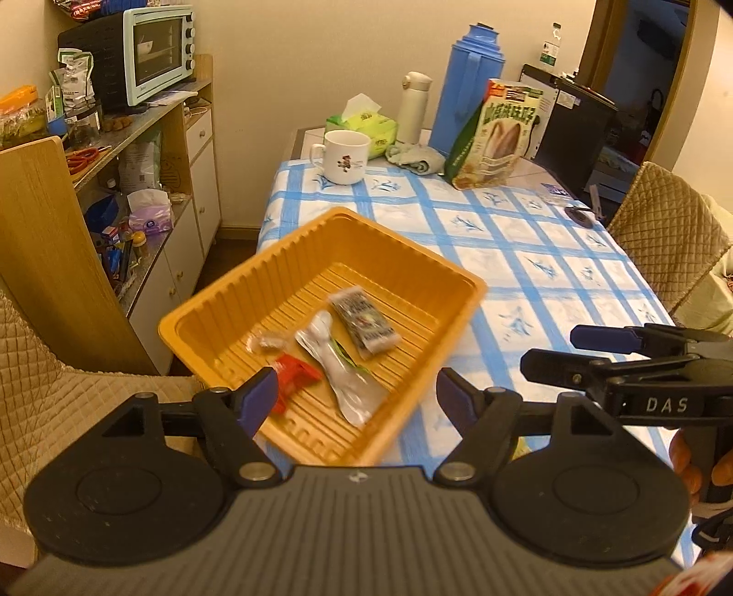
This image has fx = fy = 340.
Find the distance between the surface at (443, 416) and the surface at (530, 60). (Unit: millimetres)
1407 mm
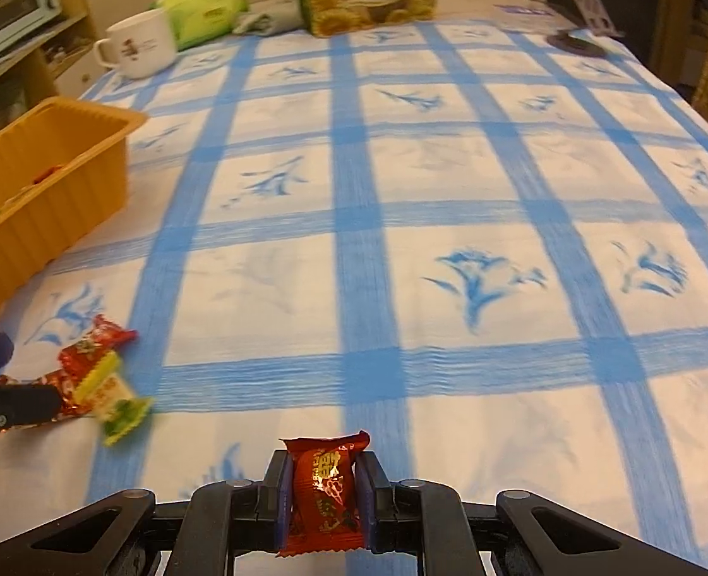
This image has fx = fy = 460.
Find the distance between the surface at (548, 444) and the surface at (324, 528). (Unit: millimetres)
108 mm
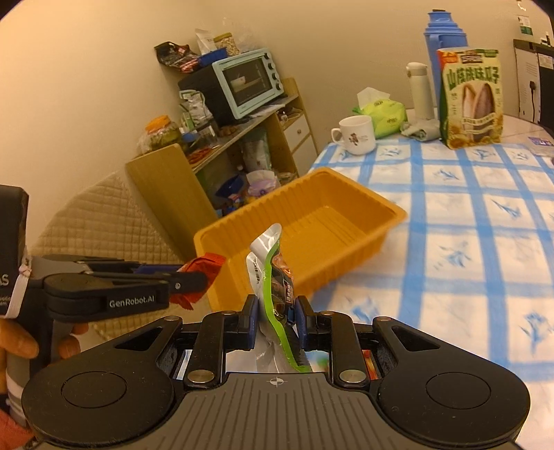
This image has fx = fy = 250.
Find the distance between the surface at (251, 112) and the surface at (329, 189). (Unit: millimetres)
917 mm
